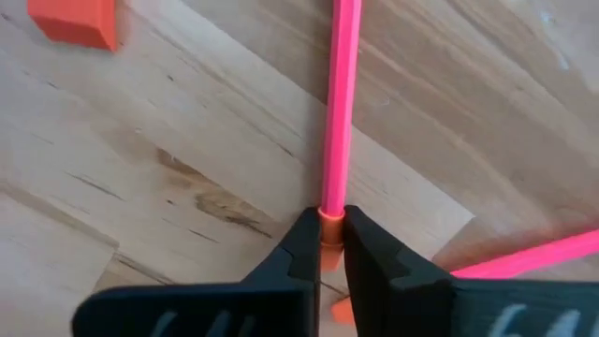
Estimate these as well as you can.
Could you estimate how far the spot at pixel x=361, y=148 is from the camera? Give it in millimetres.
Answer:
around 100 mm
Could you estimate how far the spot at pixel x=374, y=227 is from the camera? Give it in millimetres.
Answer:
around 88 mm
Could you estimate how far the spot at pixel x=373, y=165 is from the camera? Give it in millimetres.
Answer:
around 102 mm
